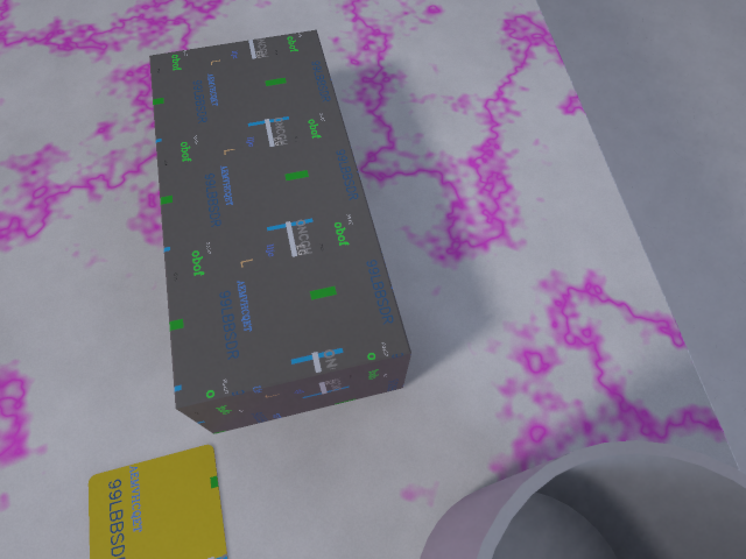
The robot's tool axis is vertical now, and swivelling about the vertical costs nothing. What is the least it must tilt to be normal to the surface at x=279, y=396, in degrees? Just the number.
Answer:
90
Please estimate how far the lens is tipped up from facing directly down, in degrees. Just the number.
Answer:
27
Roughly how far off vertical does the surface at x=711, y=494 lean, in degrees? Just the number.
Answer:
0
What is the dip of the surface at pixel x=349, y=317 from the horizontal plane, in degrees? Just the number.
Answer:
0
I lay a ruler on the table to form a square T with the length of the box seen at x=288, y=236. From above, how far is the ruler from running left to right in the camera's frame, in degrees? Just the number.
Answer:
15
